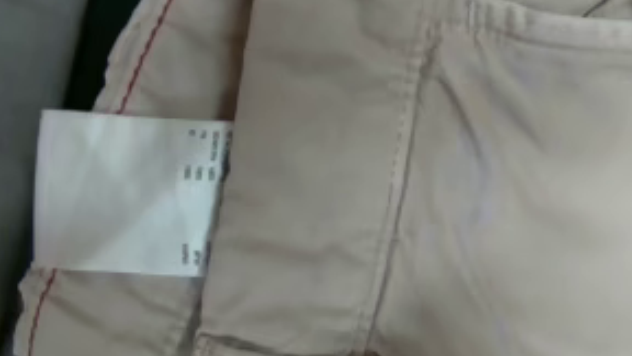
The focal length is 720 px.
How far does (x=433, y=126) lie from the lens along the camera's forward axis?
197mm

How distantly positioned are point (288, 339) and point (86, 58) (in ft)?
0.31

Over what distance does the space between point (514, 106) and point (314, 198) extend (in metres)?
0.06

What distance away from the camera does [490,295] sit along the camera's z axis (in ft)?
0.66

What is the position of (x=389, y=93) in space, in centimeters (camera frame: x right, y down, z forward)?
(2.0, -2.3, 19.7)

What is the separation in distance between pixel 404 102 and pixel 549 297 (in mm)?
70

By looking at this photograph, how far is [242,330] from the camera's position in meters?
0.20

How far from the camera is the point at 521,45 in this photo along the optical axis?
196mm

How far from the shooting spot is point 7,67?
186 mm

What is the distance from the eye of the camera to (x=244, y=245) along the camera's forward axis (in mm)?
197

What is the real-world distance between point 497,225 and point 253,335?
0.245 ft

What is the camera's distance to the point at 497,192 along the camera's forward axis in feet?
0.65

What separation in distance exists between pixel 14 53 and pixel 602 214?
0.540ft

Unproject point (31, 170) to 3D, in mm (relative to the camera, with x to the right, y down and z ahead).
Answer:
(-75, -2, 192)

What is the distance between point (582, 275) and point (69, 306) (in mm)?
144

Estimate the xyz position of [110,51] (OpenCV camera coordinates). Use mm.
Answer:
(-55, -34, 196)

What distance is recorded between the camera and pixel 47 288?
7.70 inches

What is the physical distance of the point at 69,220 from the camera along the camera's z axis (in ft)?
0.63
